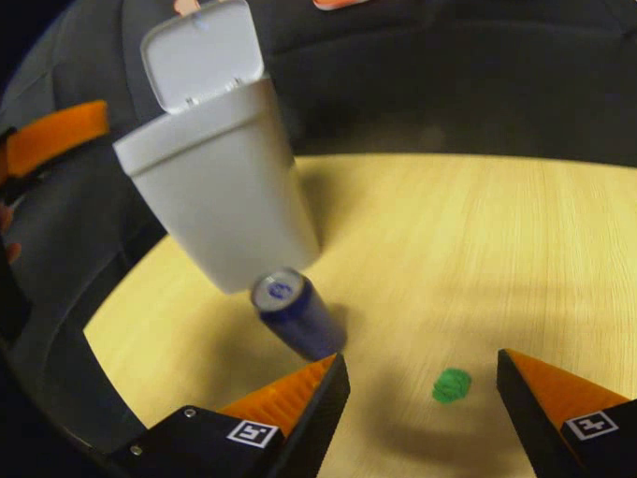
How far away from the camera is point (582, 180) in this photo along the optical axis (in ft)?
1.219

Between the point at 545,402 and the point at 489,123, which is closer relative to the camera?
the point at 545,402

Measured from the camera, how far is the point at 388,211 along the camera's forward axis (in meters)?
0.474

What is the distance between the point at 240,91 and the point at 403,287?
31.5 centimetres

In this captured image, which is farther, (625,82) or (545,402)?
(625,82)

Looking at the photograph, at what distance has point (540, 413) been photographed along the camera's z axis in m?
0.069

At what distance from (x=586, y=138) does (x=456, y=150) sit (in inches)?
10.93

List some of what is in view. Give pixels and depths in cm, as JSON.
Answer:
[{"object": "small green paper ball", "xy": [451, 385], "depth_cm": 22.0}, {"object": "bin", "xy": [220, 184], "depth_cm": 35.1}, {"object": "can", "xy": [296, 312], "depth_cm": 24.9}]

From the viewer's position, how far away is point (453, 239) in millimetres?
377

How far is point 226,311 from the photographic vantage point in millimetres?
440

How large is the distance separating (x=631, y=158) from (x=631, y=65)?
234mm

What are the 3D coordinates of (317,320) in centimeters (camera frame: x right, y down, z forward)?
(-0.4, 8.3, 26.6)

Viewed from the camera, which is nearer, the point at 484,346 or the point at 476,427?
the point at 476,427

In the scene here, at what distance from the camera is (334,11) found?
41.7 centimetres

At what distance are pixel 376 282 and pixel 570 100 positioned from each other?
0.499 meters

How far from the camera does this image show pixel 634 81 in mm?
223

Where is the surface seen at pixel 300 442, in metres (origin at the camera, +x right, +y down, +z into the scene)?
(-0.014, 0.081, 0.085)

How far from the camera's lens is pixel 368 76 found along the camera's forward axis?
20.01 inches
